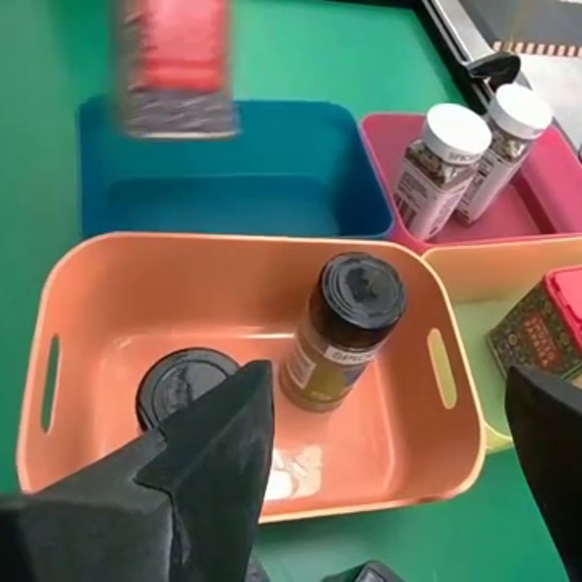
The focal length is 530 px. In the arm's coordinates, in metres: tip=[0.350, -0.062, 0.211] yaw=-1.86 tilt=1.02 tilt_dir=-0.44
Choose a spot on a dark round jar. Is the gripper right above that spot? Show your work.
Dark round jar: pixel (356, 304)
Where the gripper would land: (261, 565)
Offset right in the image ~ 0.021 m
Offset up in the image ~ 0.095 m
Image right, in the arm's axes = (cos(yaw), sin(yaw)) = (cos(-1.86), sin(-1.86)) = (-0.285, -0.958)
Image up, in the arm's axes = (-sin(yaw), cos(yaw)) = (0.958, -0.285)
Move = offset right * image right + offset up * image up = 0.021 * (-0.285, -0.958) + 0.095 * (0.958, -0.285) = (0.085, -0.047) m
Goal = tip + move = (0.350, -0.062) + (0.085, -0.047) = (0.435, -0.109) m
Length of the move = sqrt(0.085**2 + (-0.047)**2) = 0.097 m
Lined up (within 0.02 m)? 0.097 >= 0.02, so no
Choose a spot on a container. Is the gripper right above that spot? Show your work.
Container: pixel (489, 274)
Where the gripper would land: (261, 565)
Offset right in the image ~ 0.136 m
Offset up in the image ~ 0.187 m
Image right, in the arm's axes = (cos(yaw), sin(yaw)) = (cos(-1.86), sin(-1.86)) = (-0.285, -0.958)
Image up, in the arm's axes = (-sin(yaw), cos(yaw)) = (0.958, -0.285)
Move = offset right * image right + offset up * image up = 0.136 * (-0.285, -0.958) + 0.187 * (0.958, -0.285) = (0.140, -0.184) m
Goal = tip + move = (0.350, -0.062) + (0.140, -0.184) = (0.490, -0.246) m
Length of the move = sqrt(0.140**2 + (-0.184)**2) = 0.231 m
Lined up (within 0.02 m)? 0.231 >= 0.02, so no
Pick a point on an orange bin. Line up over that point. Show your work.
Orange bin: pixel (151, 296)
Where the gripper would land: (261, 565)
Offset right in the image ~ -0.083 m
Offset up in the image ~ 0.130 m
Image right, in the arm's axes = (cos(yaw), sin(yaw)) = (cos(-1.86), sin(-1.86)) = (-0.285, -0.958)
Image up, in the arm's axes = (-sin(yaw), cos(yaw)) = (0.958, -0.285)
Move = offset right * image right + offset up * image up = -0.083 * (-0.285, -0.958) + 0.130 * (0.958, -0.285) = (0.148, 0.042) m
Goal = tip + move = (0.350, -0.062) + (0.148, 0.042) = (0.498, -0.020) m
Length of the move = sqrt(0.148**2 + 0.042**2) = 0.154 m
Lined up before the move (within 0.02 m)? 0.154 >= 0.02, so no
